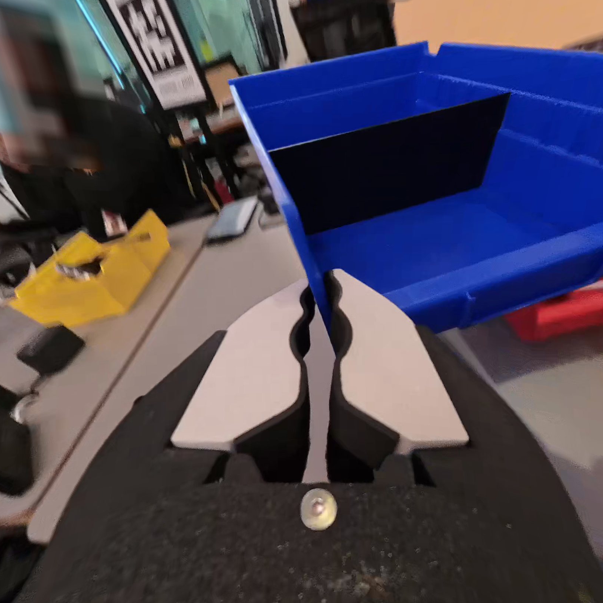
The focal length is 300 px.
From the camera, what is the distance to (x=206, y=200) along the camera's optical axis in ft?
4.202

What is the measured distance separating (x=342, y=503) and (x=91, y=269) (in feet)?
2.400

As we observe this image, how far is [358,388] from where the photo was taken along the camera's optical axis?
7.4cm

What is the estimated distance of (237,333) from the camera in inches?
3.70

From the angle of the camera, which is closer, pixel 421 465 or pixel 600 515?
pixel 421 465

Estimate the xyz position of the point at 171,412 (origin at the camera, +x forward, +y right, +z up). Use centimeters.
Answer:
(7.1, -3.0, -2.6)

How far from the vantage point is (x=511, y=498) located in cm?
5.1

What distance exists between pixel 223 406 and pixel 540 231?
0.257 m

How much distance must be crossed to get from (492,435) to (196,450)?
6.2 centimetres

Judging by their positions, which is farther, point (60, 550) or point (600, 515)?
point (600, 515)

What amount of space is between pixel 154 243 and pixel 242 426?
803 mm

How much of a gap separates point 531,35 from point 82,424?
2.808ft

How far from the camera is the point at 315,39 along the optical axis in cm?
139.1

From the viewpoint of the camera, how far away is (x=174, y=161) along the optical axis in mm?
1183

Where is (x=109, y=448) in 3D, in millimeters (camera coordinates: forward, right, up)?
(65, -39, -30)

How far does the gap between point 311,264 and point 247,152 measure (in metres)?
3.504

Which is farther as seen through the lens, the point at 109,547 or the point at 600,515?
the point at 600,515

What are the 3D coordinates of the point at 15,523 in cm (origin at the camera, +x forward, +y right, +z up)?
(37.1, -32.7, -25.5)

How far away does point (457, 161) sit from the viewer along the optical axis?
0.241 m

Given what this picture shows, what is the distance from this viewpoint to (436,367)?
0.078 metres

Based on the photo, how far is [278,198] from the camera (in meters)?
0.121
